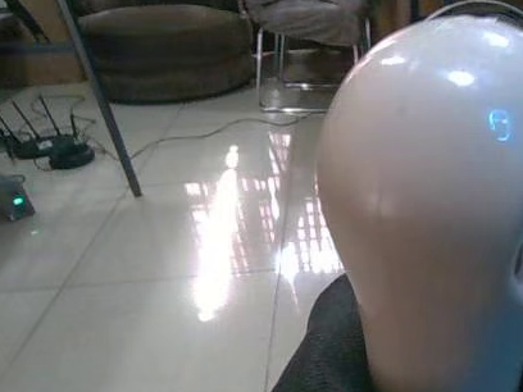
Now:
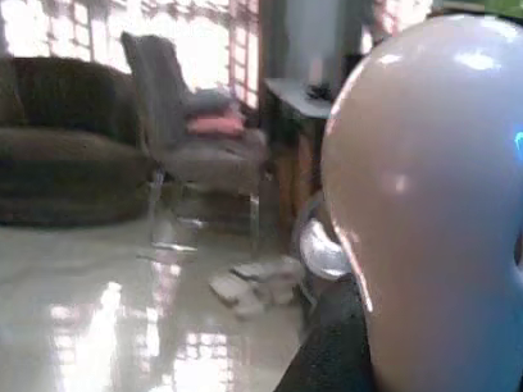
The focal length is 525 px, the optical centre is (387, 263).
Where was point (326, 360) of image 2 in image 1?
on the gripper
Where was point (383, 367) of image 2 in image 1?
on the gripper
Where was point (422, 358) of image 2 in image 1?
on the gripper
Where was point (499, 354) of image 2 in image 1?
on the gripper
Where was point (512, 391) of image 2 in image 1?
on the gripper
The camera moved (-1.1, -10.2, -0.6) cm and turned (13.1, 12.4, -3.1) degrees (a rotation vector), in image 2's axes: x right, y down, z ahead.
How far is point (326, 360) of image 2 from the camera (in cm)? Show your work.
Same point in image 1: it moves with the camera, so can't triangulate
Depth by eye ≈ 6.7 cm
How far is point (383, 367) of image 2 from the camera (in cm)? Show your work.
Same point in image 1: it moves with the camera, so can't triangulate
Depth by eye ≈ 6.3 cm
